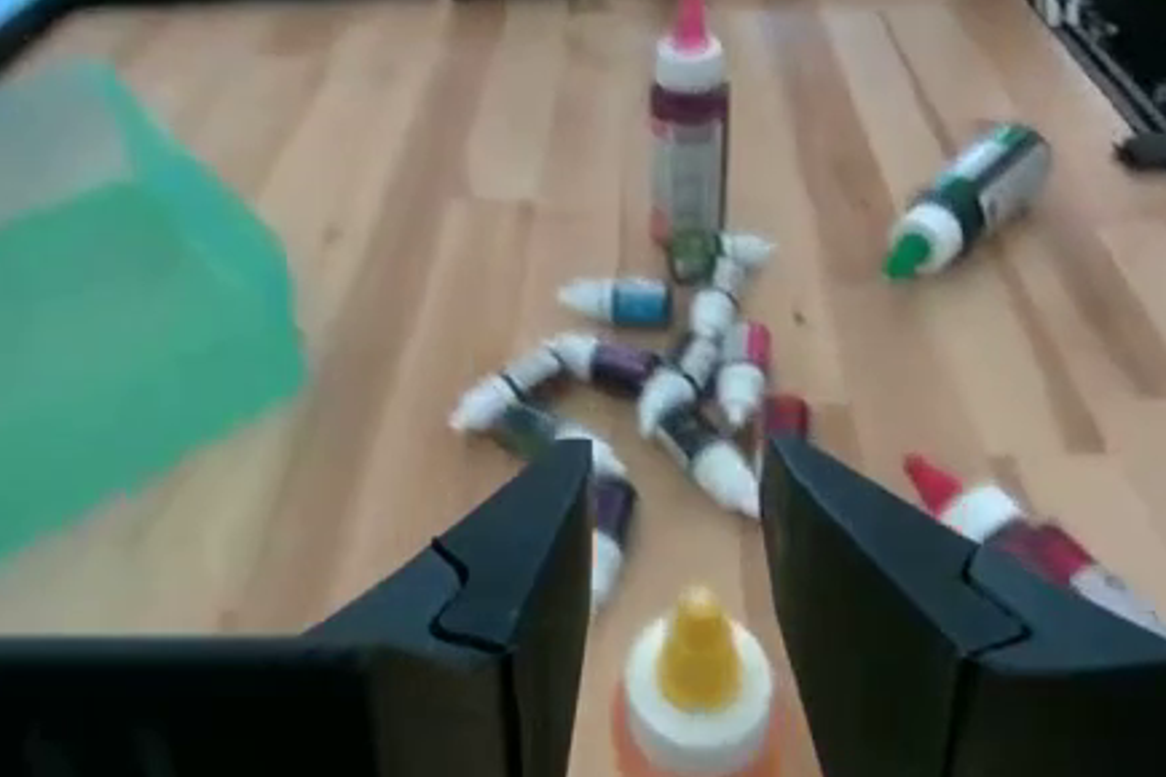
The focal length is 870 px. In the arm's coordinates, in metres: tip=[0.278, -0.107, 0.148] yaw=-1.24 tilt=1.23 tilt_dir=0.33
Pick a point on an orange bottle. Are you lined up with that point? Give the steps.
Orange bottle: pixel (695, 719)
Going straight down, the gripper lands at: (669, 707)
Offset right in the picture ≈ 0.005 m
Offset up in the picture ≈ -0.001 m
Picture right, in the arm's axes = (cos(yaw), sin(yaw)) = (cos(-1.24), sin(-1.24)) = (0.325, -0.946)
Picture up, in the arm's axes = (-sin(yaw), cos(yaw)) = (0.946, 0.325)
Move = offset right × picture right + offset up × picture up = 0.005 × (0.325, -0.946) + (-0.001) × (0.946, 0.325) = (0.001, -0.005) m
New position = tip + move = (0.278, -0.107) + (0.001, -0.005) = (0.279, -0.112) m
Length of the move = √(0.001² + (-0.005)²) = 0.005 m
Lined up (within 0.02 m)? 0.005 < 0.02, so yes
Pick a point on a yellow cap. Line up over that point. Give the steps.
Yellow cap: pixel (695, 660)
Going straight down, the gripper lands at: (669, 707)
Offset right in the picture ≈ 0.005 m
Offset up in the picture ≈ 0.005 m
Picture right, in the arm's axes = (cos(yaw), sin(yaw)) = (cos(-1.24), sin(-1.24)) = (0.325, -0.946)
Picture up, in the arm's axes = (-sin(yaw), cos(yaw)) = (0.946, 0.325)
Move = offset right × picture right + offset up × picture up = 0.005 × (0.325, -0.946) + 0.005 × (0.946, 0.325) = (0.006, -0.003) m
New position = tip + move = (0.278, -0.107) + (0.006, -0.003) = (0.284, -0.110) m
Length of the move = √(0.006² + (-0.003)²) = 0.007 m
Lined up to begin with (within 0.02 m)? 0.007 < 0.02, so yes
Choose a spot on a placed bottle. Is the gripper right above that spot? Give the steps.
Placed bottle: pixel (982, 191)
Going straight down, the gripper lands at: (669, 707)
Offset right in the picture ≈ 0.152 m
Offset up in the picture ≈ 0.255 m
Picture right, in the arm's axes = (cos(yaw), sin(yaw)) = (cos(-1.24), sin(-1.24)) = (0.325, -0.946)
Picture up, in the arm's axes = (-sin(yaw), cos(yaw)) = (0.946, 0.325)
Move = offset right × picture right + offset up × picture up = 0.152 × (0.325, -0.946) + 0.255 × (0.946, 0.325) = (0.291, -0.061) m
New position = tip + move = (0.278, -0.107) + (0.291, -0.061) = (0.569, -0.168) m
Length of the move = √(0.291² + (-0.061)²) = 0.297 m
Lined up (within 0.02 m)? 0.297 ≥ 0.02, so no
